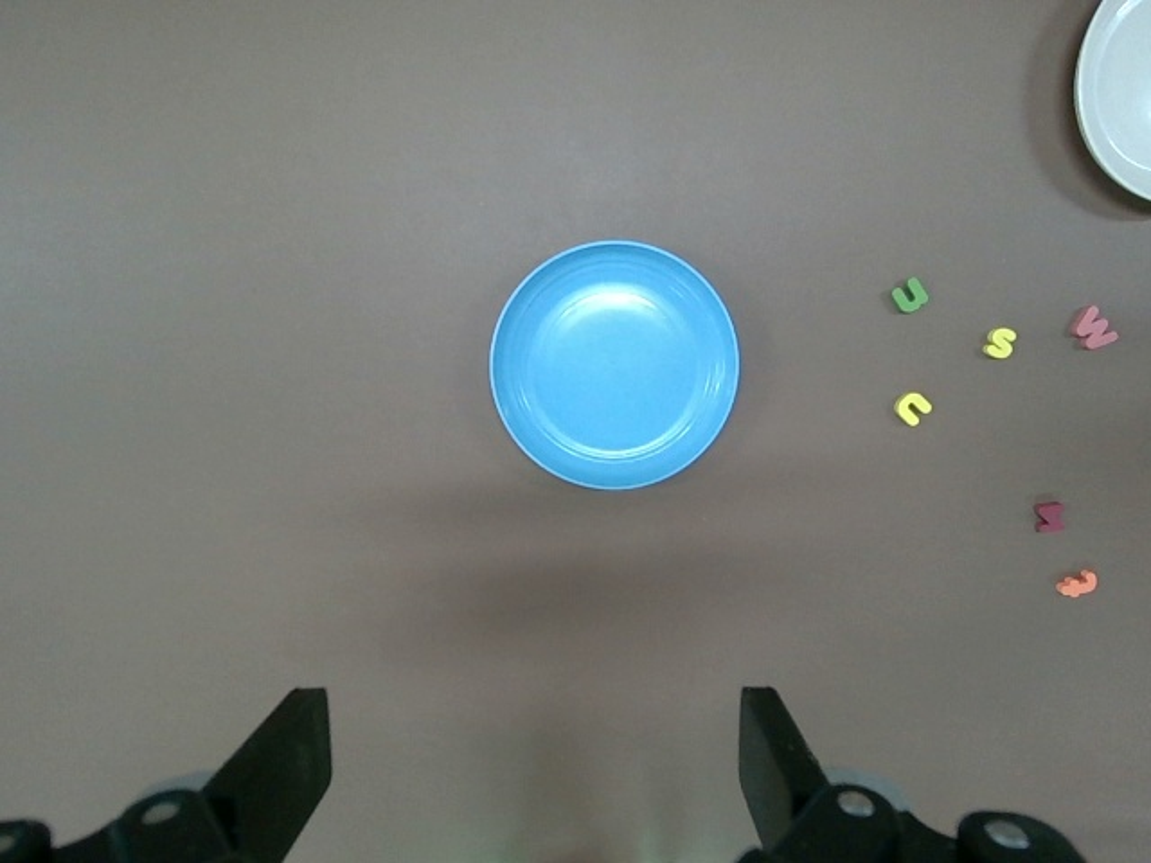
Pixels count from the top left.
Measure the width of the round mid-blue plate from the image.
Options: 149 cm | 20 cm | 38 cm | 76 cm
20 cm
